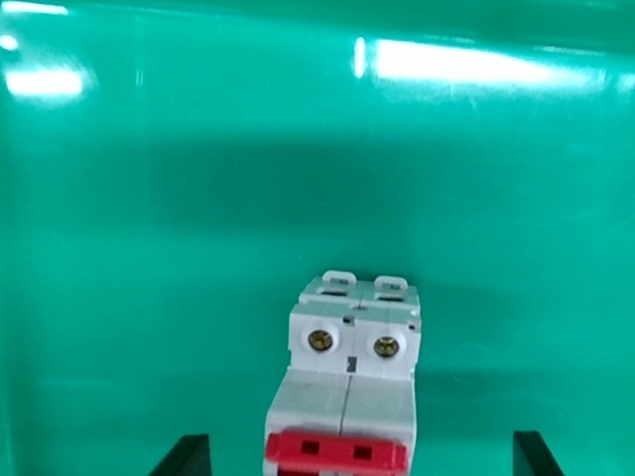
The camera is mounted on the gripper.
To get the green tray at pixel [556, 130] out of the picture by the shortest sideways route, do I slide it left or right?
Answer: right
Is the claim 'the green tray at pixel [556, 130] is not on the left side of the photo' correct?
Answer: yes
